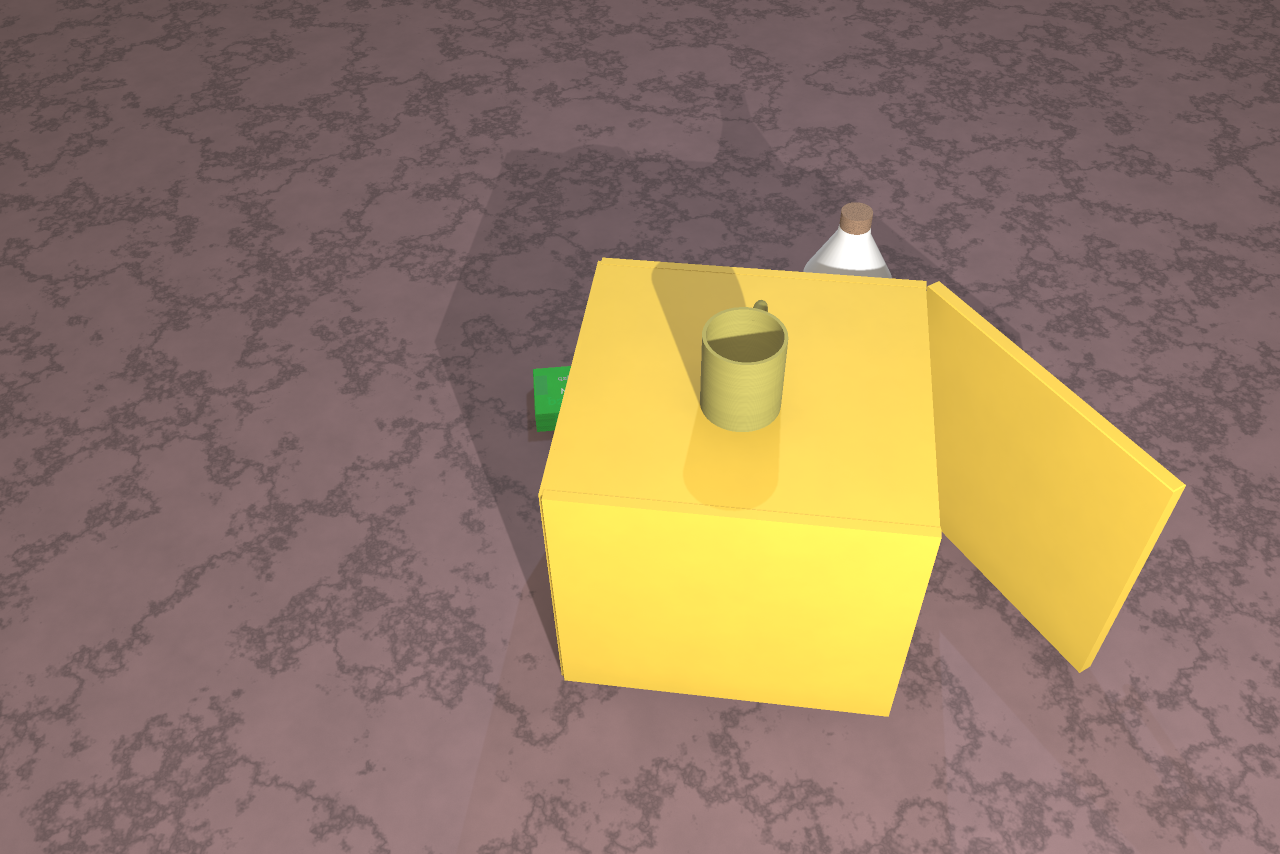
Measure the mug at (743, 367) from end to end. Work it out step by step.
Physical span ≈ 10.1 cm
Edges: (741, 431), (745, 307)
Apparent span = √((745 - 741)² + (431 - 307)²) = 124 px
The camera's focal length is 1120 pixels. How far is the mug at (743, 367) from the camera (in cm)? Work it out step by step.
Depth = focal length × physical span / apparent span = 1120 × 10.1 / 124 = 91.2 cm
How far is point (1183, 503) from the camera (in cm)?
120.7
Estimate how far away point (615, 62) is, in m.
1.867
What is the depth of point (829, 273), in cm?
108.4
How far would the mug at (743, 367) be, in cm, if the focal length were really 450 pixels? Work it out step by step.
Depth = focal length × physical span / apparent span = 450 × 10.1 / 124 = 36.7 cm
